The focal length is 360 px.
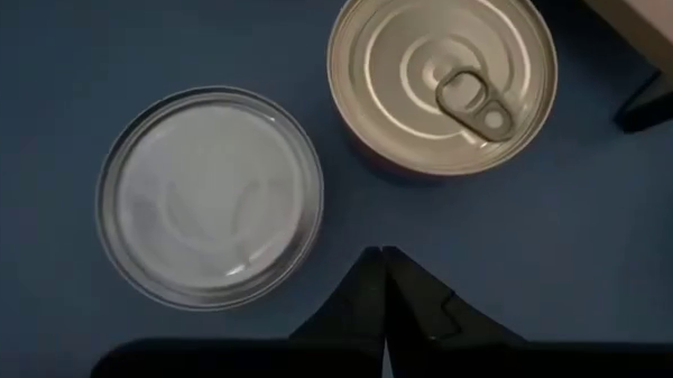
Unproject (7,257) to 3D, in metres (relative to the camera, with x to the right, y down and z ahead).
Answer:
(-0.153, 0.032, 0.170)

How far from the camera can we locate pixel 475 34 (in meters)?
0.14

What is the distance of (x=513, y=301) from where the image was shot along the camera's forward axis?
0.16 m

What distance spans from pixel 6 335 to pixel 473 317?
204 mm

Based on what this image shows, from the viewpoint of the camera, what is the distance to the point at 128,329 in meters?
0.16

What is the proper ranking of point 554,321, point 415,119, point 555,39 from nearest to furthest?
point 415,119
point 554,321
point 555,39

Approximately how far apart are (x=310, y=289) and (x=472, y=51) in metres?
0.12

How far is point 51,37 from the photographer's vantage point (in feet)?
0.62

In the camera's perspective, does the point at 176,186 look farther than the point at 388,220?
No

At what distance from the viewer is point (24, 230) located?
0.17 meters

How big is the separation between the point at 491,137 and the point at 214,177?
105mm

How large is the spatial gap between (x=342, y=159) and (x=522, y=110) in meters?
0.08

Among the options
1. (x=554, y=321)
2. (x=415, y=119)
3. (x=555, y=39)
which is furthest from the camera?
(x=555, y=39)

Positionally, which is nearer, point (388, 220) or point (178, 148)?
point (178, 148)

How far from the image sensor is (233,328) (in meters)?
0.16

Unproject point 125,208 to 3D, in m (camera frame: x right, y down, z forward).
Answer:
(-0.081, 0.007, 0.140)

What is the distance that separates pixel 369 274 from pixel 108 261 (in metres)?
0.14

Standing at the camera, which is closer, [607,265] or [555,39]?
[607,265]

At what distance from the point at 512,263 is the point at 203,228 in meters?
0.14

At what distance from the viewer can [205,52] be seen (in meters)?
0.19

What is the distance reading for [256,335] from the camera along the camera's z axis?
16.1cm

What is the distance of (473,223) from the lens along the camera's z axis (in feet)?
0.55

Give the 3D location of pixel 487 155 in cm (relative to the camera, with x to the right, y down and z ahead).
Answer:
(5.5, -1.2, 13.1)
